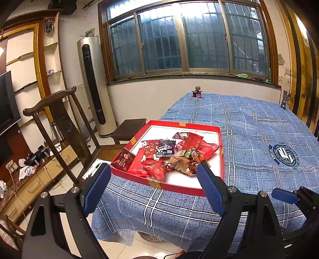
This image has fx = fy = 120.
depth of the snacks @ x=169, y=154	28.2 cm
the box @ x=179, y=188 camera range	21.6 cm
camera range to the surface at x=171, y=197	21.9 cm
farthest of the surface at x=108, y=129 and the surface at x=200, y=38	the surface at x=108, y=129
